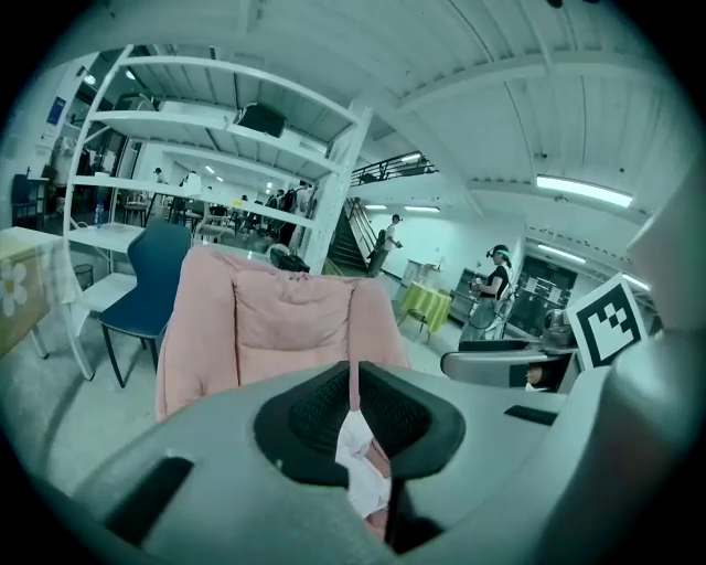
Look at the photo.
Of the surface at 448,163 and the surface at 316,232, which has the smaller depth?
surface at 316,232
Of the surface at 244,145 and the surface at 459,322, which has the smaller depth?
surface at 244,145
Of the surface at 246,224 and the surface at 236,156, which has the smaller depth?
surface at 236,156
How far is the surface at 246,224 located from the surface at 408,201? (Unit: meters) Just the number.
4.95
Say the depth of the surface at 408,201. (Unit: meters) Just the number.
4.36
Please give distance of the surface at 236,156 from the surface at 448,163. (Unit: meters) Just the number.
2.77
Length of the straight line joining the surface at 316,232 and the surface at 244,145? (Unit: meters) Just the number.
0.88
